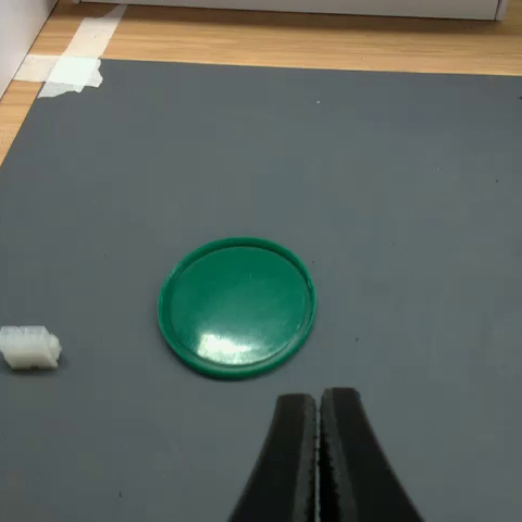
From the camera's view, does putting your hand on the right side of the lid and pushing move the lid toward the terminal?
yes
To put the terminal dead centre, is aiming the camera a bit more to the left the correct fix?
yes
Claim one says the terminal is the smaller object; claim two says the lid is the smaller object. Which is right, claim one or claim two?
claim one
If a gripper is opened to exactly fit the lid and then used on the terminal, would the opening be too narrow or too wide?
too wide
